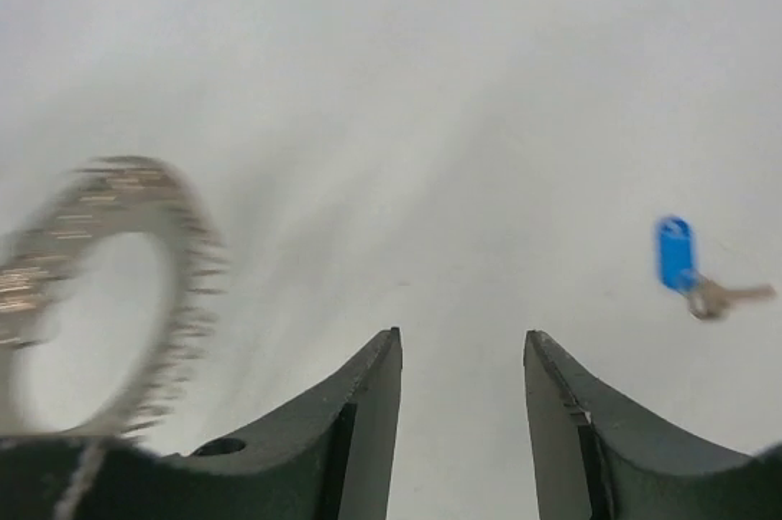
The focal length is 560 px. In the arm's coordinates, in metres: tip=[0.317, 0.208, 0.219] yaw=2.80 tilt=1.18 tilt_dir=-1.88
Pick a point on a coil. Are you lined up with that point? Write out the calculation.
Coil: pixel (46, 259)
Going straight down, the gripper lands at: (490, 399)
Gap right in the picture ≈ -0.143 m
Gap up in the picture ≈ 0.033 m
Picture right, in the arm's axes = (cos(yaw), sin(yaw)) = (cos(2.80), sin(2.80)) = (-0.942, 0.335)
Picture up, in the arm's axes = (-sin(yaw), cos(yaw)) = (-0.335, -0.942)
Move = gap right * picture right + gap up * picture up = -0.143 * (-0.942, 0.335) + 0.033 * (-0.335, -0.942) = (0.124, -0.079) m
Target = tip + move = (0.317, 0.208) + (0.124, -0.079) = (0.441, 0.129) m
Distance to move = sqrt(0.124^2 + (-0.079)^2) = 0.147 m
Lined up (within 0.02 m)? 0.147 >= 0.02, so no
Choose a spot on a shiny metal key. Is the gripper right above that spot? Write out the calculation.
Shiny metal key: pixel (710, 299)
Going straight down, the gripper lands at: (490, 399)
Gap right in the picture ≈ 0.139 m
Gap up in the picture ≈ 0.060 m
Picture right, in the arm's axes = (cos(yaw), sin(yaw)) = (cos(2.80), sin(2.80)) = (-0.942, 0.335)
Picture up, in the arm's axes = (-sin(yaw), cos(yaw)) = (-0.335, -0.942)
Move = gap right * picture right + gap up * picture up = 0.139 * (-0.942, 0.335) + 0.060 * (-0.335, -0.942) = (-0.151, -0.010) m
Target = tip + move = (0.317, 0.208) + (-0.151, -0.010) = (0.166, 0.198) m
Distance to move = sqrt((-0.151)^2 + (-0.010)^2) = 0.151 m
Lined up (within 0.02 m)? 0.151 >= 0.02, so no
